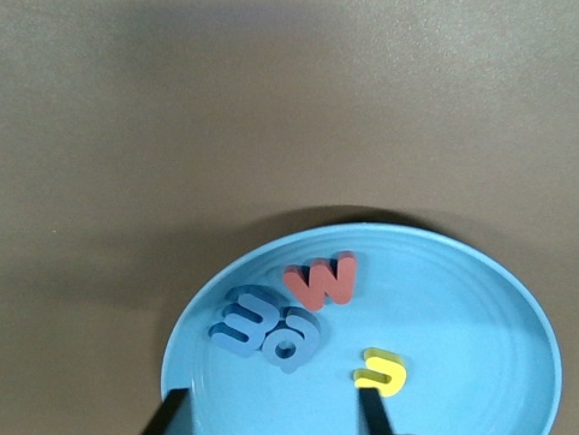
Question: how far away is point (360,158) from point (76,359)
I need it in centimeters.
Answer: about 19.2 cm

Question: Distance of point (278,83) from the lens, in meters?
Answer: about 0.200 m

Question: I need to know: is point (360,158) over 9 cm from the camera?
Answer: yep

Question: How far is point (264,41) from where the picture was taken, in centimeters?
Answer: about 19.5 cm

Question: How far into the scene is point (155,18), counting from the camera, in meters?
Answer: about 0.195 m

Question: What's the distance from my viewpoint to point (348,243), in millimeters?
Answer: about 214 mm

